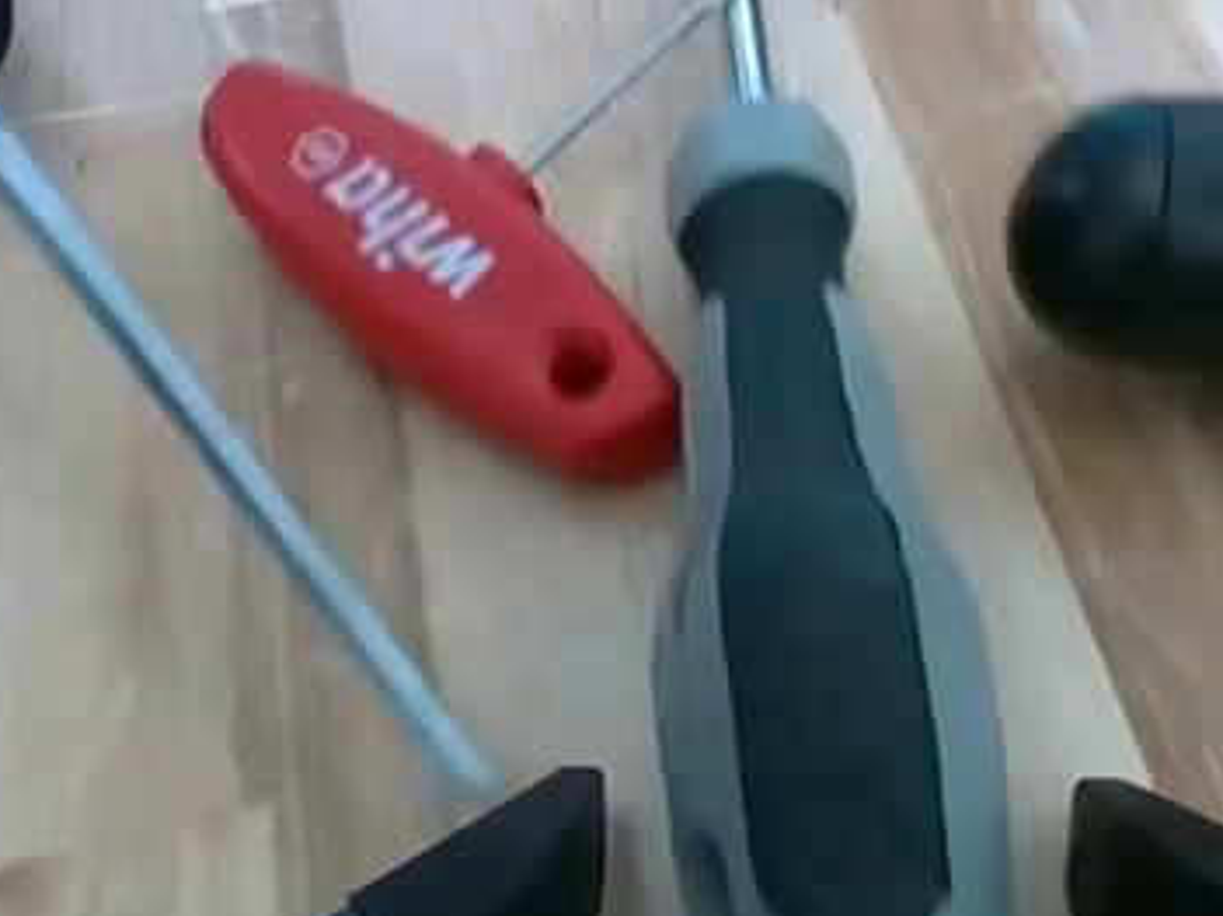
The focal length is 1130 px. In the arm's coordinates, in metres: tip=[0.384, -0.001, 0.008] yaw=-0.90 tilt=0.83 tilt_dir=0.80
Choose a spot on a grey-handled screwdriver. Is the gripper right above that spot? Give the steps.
Grey-handled screwdriver: pixel (813, 747)
Spot straight below the gripper: (843, 826)
Offset right in the image ~ -0.001 m
Offset up in the image ~ 0.000 m
Image right, in the arm's axes = (cos(yaw), sin(yaw)) = (cos(-0.90), sin(-0.90)) = (0.622, -0.783)
Image up, in the arm's axes = (-sin(yaw), cos(yaw)) = (0.783, 0.622)
Move = offset right * image right + offset up * image up = -0.001 * (0.622, -0.783) + 0.000 * (0.783, 0.622) = (-0.001, 0.001) m
Goal = tip + move = (0.384, -0.001) + (-0.001, 0.001) = (0.383, 0.000) m
Distance to move = sqrt((-0.001)**2 + 0.001**2) = 0.001 m
Lined up (within 0.02 m)? 0.001 < 0.02, so yes
